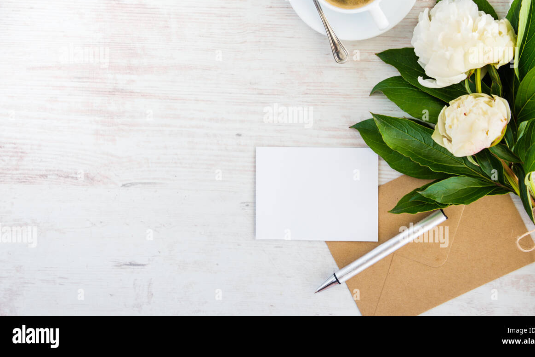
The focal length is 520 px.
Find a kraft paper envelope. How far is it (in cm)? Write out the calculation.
Position in the image: (431, 261)
Edges: (347, 281), (526, 227)
Apparent size = sqrt((526 - 347)**2 + (281 - 227)**2) = 187 px
Physical size ~ 17.4 cm
Depth = focal length * physical size / apparent size = 520 * 17.4 / 187 = 48.4 cm
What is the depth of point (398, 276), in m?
0.486
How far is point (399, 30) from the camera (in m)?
0.482
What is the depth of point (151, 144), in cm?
49.7
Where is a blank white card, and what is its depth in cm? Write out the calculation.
Position in the image: (316, 193)
Edges: (255, 191), (376, 196)
Apparent size = sqrt((376 - 255)**2 + (196 - 191)**2) = 121 px
Physical size ~ 11.4 cm
Depth = focal length * physical size / apparent size = 520 * 11.4 / 121 = 49.0 cm
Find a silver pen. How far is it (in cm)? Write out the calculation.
Position in the image: (384, 249)
Edges: (315, 291), (444, 213)
Apparent size = sqrt((444 - 315)**2 + (291 - 213)**2) = 151 px
Physical size ~ 13.8 cm
Depth = focal length * physical size / apparent size = 520 * 13.8 / 151 = 47.5 cm
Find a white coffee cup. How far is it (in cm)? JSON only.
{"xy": [376, 0], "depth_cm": 43.6}
